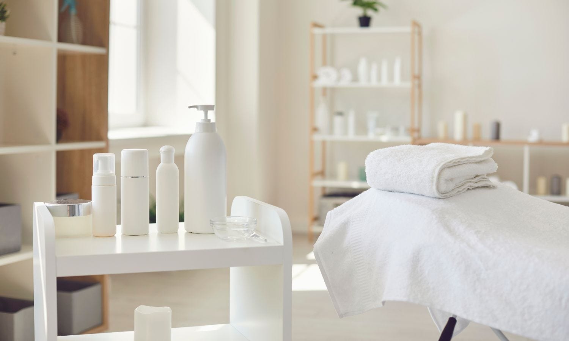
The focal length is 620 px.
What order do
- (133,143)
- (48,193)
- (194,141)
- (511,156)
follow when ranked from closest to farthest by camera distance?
(194,141), (48,193), (133,143), (511,156)

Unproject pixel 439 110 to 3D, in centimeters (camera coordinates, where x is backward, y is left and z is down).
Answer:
(-444, -110, -43)

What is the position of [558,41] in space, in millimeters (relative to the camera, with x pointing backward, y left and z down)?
(-4203, -1848, -867)

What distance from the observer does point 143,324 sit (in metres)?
1.40

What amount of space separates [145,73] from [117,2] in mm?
495

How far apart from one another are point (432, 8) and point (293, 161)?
1.50 meters

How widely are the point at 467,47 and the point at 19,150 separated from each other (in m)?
3.25

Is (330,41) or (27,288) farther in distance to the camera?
(330,41)

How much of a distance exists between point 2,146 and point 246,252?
1152 mm

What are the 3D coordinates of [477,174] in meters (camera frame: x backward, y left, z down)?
(-1.57, -0.49, 0.01)

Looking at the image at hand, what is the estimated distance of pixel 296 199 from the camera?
479 centimetres

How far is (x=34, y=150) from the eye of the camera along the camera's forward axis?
2119mm

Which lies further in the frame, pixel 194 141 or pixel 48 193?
pixel 48 193

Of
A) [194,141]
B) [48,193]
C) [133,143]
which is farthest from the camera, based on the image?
[133,143]

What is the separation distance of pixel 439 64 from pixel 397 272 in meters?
3.34

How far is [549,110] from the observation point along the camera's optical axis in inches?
167

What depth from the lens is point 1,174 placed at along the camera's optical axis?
2.28 m

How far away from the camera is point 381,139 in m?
4.14

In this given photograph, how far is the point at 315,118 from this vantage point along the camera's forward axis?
4.55m

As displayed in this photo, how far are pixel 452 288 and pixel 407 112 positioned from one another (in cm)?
335

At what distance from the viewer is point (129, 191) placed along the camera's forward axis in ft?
4.51

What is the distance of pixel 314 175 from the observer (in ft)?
14.6

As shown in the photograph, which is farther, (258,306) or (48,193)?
(48,193)
